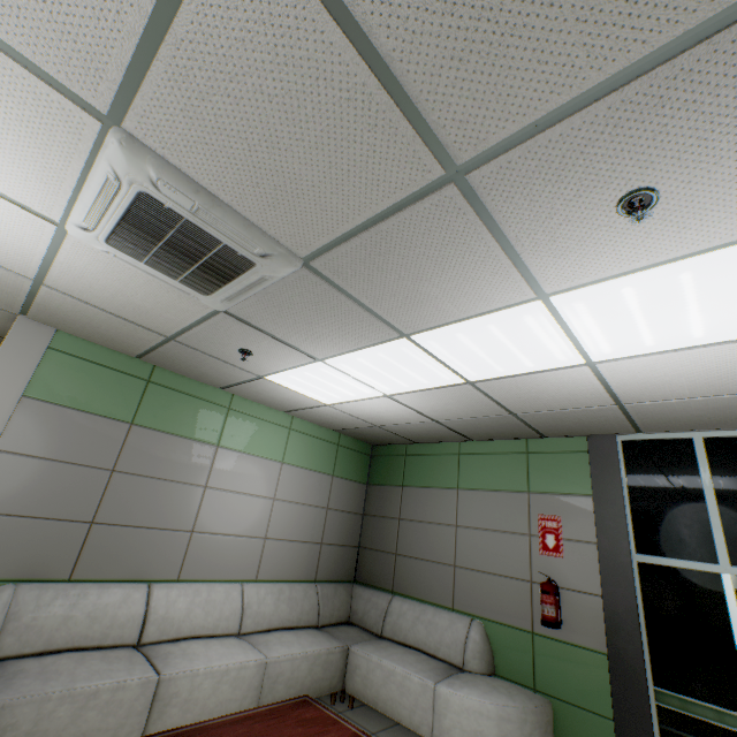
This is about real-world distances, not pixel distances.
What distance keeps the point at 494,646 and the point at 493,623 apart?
0.22 m

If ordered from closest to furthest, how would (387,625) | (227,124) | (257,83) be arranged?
(257,83) < (227,124) < (387,625)

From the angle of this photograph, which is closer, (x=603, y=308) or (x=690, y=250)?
(x=690, y=250)

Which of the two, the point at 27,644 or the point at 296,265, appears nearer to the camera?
the point at 296,265

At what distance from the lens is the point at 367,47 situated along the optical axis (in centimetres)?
115

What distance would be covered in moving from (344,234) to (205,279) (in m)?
1.02

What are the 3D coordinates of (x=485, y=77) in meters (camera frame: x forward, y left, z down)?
(1.17, -0.37, -0.92)

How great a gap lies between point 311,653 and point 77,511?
2.87 meters

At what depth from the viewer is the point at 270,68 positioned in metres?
1.23

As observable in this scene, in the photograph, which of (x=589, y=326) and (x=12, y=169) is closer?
(x=12, y=169)

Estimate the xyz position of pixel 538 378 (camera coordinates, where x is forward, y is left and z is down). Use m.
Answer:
(3.15, -1.45, 0.08)

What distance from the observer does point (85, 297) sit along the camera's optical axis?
2.93 meters

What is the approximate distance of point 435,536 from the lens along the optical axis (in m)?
5.27

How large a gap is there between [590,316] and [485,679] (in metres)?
3.89

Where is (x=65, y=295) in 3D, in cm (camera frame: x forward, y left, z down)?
(295, 243, -58)

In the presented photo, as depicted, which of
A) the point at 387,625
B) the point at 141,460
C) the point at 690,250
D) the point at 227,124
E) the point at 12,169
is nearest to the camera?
the point at 227,124

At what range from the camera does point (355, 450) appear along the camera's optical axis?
20.9 ft

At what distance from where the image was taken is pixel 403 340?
9.37ft

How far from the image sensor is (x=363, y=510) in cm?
628

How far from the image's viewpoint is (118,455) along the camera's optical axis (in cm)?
384

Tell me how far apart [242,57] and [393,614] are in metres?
5.79

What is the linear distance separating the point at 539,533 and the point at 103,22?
17.4ft

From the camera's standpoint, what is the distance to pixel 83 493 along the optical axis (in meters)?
3.58
